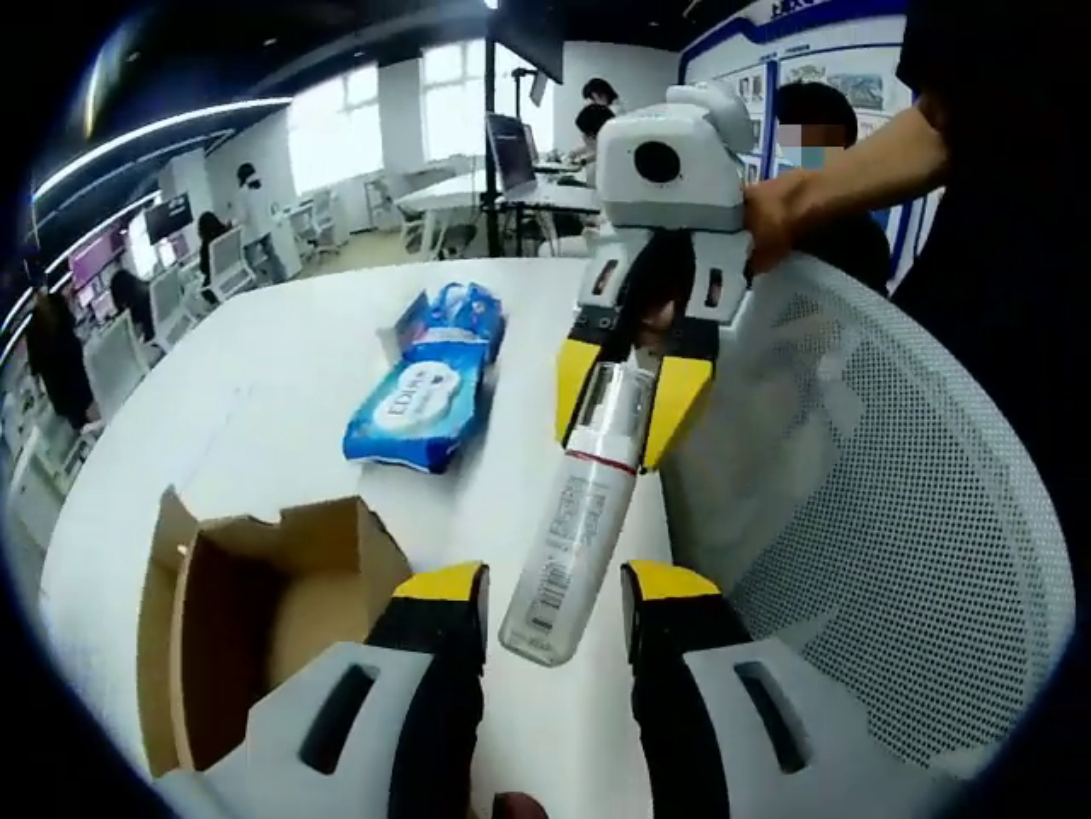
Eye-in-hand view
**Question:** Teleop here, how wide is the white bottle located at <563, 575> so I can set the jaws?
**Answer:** Around 1.1 inches across.

